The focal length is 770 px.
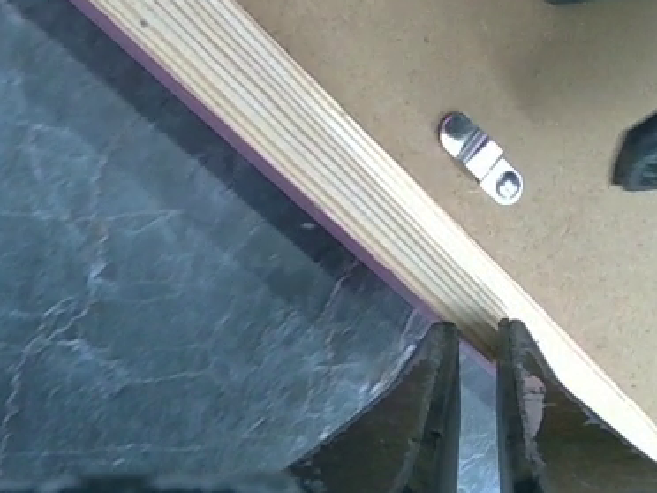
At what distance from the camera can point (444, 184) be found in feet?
0.500

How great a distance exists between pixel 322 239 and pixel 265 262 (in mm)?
12

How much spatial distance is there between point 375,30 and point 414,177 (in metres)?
0.029

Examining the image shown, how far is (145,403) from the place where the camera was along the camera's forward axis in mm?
147

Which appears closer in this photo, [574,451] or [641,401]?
[574,451]

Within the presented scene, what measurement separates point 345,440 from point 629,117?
0.115 metres

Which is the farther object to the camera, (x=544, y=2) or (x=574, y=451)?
(x=544, y=2)

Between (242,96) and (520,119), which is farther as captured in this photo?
(520,119)

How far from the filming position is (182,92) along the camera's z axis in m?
0.124

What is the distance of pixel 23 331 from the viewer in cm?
13.8

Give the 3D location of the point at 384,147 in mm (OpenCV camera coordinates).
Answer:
(11, -19, 145)

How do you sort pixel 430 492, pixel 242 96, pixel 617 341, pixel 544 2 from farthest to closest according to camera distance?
pixel 617 341 > pixel 544 2 > pixel 242 96 > pixel 430 492

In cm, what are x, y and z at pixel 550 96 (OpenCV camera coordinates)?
(4.7, -3.2, 15.8)

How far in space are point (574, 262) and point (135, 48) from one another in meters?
0.102

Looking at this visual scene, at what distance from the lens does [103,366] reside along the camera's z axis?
144 mm

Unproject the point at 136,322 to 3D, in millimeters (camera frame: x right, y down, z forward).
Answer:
(-33, 13, 144)

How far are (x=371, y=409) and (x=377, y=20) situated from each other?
0.243 ft

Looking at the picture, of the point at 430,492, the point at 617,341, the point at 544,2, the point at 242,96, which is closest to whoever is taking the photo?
the point at 430,492

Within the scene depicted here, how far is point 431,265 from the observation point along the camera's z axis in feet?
0.455

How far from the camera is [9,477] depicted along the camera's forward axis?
5.60 inches

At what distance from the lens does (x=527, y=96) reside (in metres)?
0.156

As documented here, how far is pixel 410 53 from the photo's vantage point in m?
0.144
